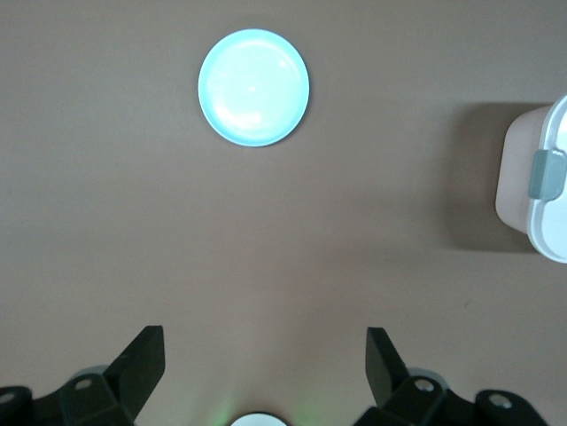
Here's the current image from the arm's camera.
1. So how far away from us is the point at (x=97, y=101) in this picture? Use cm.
59.9
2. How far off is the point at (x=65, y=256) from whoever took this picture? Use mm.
655
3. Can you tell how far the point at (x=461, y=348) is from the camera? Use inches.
26.0
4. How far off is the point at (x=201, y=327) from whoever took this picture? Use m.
0.672
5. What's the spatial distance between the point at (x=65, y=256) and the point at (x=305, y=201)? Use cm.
47.2
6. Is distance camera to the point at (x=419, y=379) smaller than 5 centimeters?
No.
